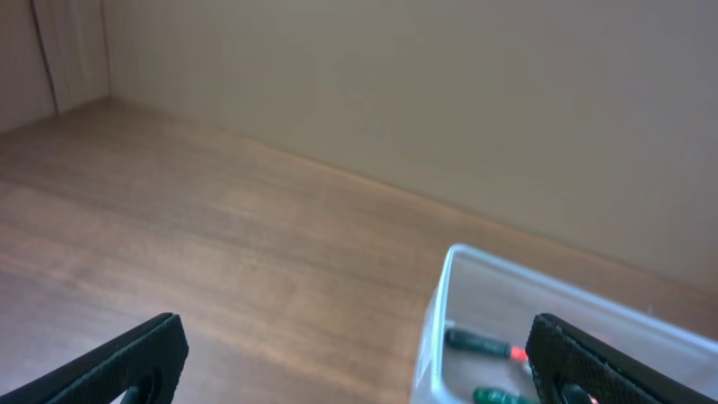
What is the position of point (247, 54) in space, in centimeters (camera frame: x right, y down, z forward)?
(-18.4, -24.3, 59.2)

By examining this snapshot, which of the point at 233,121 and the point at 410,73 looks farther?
the point at 233,121

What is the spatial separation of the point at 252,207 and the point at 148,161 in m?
0.180

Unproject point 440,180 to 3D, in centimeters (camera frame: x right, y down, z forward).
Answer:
(14.1, -4.0, 64.1)

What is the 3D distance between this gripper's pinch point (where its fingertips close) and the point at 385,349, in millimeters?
317

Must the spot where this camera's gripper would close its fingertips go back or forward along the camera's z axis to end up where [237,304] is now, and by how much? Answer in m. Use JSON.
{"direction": "forward", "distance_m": 0.288}

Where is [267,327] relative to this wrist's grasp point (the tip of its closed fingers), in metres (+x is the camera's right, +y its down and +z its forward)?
(-0.094, 0.093, 0.277)

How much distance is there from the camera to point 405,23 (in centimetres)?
51.8

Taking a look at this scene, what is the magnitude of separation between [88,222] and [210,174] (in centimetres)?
17.4

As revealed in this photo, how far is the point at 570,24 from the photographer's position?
477mm

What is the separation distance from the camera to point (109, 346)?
72 mm

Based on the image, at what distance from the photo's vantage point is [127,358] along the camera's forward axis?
7.3 centimetres

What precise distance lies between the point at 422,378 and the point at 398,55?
439 mm

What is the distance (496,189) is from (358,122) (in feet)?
0.863

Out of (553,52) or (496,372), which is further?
(553,52)

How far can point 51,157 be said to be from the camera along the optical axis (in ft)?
1.614

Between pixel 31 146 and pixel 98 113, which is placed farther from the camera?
pixel 98 113

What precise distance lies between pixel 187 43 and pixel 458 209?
54.3 cm

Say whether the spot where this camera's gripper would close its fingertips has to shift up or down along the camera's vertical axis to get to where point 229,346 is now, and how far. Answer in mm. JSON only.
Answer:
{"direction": "down", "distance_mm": 103}

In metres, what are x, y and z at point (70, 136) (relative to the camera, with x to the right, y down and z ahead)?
(-0.434, -0.100, 0.539)

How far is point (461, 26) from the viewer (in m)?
0.506

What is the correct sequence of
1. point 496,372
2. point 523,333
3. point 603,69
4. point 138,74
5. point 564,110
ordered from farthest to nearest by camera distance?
point 138,74, point 564,110, point 603,69, point 523,333, point 496,372

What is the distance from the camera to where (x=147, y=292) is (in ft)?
1.207

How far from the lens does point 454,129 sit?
0.588 metres

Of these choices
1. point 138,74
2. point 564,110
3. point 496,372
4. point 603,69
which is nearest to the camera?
point 496,372

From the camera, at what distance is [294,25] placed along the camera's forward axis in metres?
0.551

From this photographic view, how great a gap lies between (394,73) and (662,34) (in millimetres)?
349
